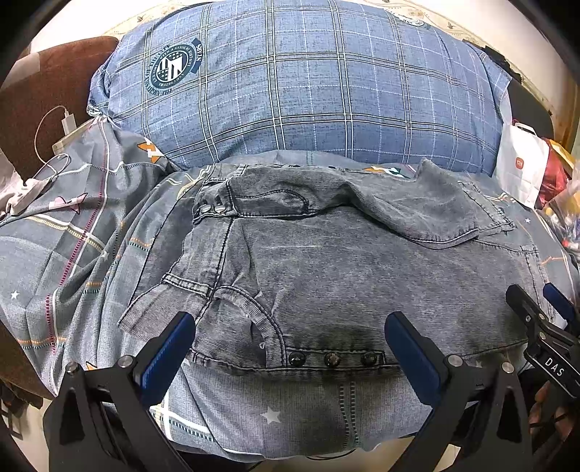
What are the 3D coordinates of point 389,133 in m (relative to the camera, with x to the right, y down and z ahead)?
(0.226, -0.257, 0.417)

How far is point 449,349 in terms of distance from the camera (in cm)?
15.6

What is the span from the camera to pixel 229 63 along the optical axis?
0.336 meters

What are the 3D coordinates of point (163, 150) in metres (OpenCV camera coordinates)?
(-0.286, -0.222, 0.418)

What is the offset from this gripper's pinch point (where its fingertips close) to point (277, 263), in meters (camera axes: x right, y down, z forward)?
(-0.010, -0.020, 0.080)

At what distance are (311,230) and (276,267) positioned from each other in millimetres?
66

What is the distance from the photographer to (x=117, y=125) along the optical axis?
1.195ft

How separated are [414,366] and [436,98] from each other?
58.3 centimetres

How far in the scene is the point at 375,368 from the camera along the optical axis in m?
0.154

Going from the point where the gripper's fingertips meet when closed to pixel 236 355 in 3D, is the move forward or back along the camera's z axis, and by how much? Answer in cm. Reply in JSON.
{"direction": "forward", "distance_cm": 2.9}

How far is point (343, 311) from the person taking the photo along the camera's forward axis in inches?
7.30

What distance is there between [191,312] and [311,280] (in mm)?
113

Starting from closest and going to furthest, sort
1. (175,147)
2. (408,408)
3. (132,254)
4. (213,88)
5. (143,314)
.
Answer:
(408,408) → (143,314) → (132,254) → (213,88) → (175,147)

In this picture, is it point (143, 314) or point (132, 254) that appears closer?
point (143, 314)

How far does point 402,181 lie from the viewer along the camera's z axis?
1.172 feet

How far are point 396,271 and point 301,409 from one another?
160 mm

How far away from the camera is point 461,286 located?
0.196m

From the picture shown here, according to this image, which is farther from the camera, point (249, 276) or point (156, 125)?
point (156, 125)

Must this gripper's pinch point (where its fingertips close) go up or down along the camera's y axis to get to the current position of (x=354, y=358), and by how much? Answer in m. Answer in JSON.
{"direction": "down", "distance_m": 0.055}

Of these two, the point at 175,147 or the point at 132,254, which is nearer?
the point at 132,254

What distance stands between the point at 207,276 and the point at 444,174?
14.25 inches

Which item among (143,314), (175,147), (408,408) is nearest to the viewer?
(408,408)

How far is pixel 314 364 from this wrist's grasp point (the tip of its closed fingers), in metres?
0.065

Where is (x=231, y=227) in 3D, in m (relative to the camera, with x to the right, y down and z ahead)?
(-0.064, -0.023, 0.244)

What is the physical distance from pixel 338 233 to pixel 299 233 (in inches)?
1.77

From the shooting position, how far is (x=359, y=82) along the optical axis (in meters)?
0.362

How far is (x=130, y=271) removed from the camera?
0.228 meters
